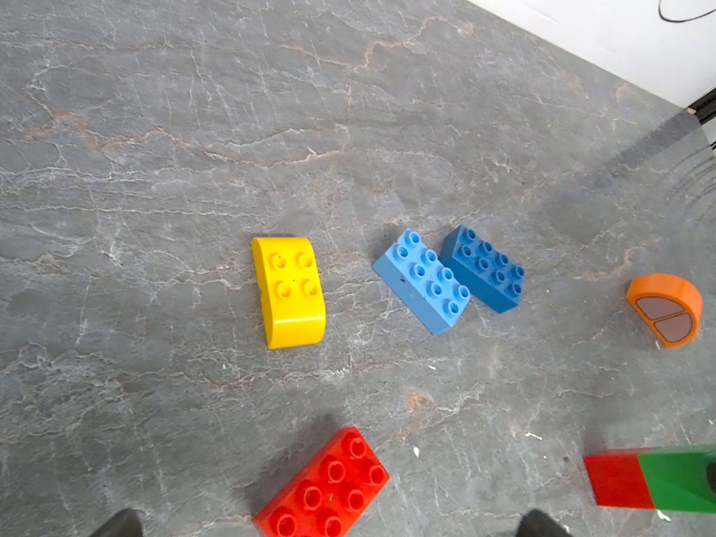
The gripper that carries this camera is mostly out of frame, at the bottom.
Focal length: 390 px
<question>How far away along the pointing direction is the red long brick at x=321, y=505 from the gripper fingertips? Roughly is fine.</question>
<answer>6 cm</answer>
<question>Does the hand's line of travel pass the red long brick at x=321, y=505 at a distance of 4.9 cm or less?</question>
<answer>no</answer>
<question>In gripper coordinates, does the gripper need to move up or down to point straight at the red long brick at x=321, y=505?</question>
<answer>down</answer>
